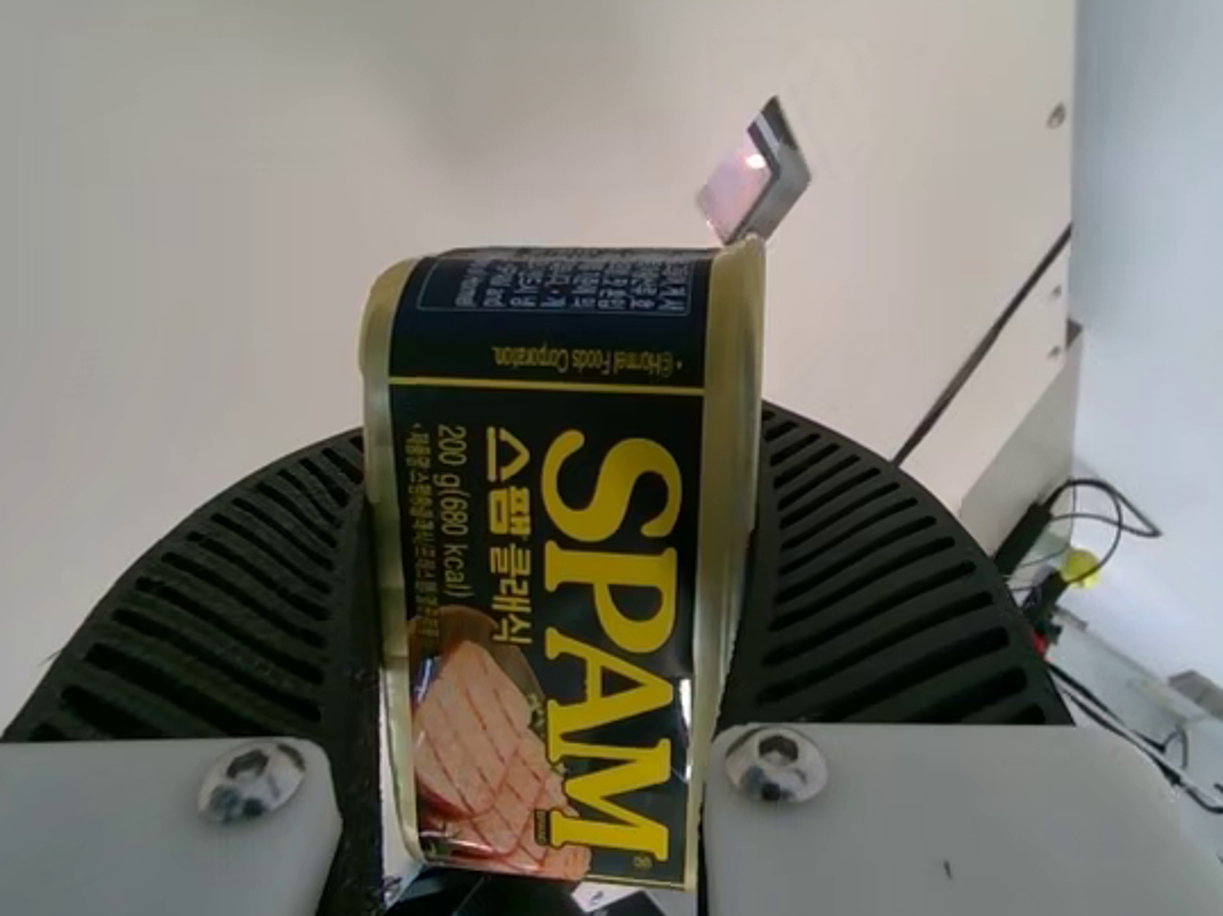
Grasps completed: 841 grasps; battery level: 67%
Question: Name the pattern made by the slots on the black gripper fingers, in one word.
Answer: Stripes

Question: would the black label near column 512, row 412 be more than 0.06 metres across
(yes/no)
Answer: no

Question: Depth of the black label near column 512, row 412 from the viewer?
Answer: 0.10 metres

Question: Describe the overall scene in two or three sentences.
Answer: A can of SPAM with a dark label and yellow lettering is held on its side between two black, ribbed gripper fingers attached to white mounts with metal screws. Behind it is a plain pale surface with a small shiny, angular object near the can. Some cables and a yellow item are visible off to the right.

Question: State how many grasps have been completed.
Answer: 841 grasps

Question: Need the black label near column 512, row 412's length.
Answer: 0.08 metres

